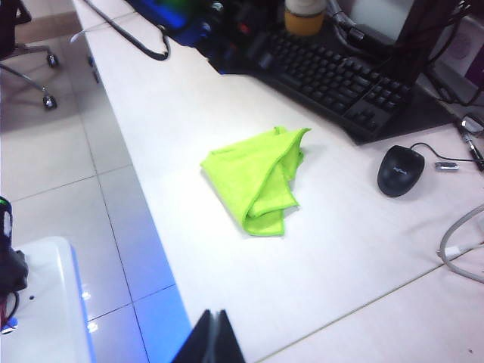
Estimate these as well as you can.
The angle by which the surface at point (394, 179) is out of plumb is 57°.
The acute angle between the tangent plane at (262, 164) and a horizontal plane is 15°.
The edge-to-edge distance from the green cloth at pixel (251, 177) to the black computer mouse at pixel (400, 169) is 4.8 in.
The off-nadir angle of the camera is 38°.
